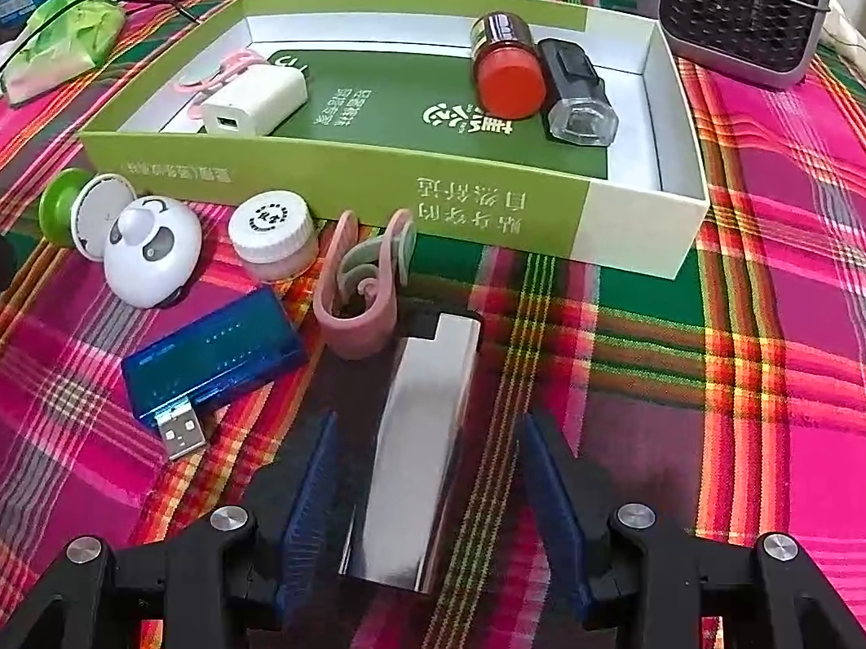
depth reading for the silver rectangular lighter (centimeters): 10
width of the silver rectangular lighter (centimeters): 2
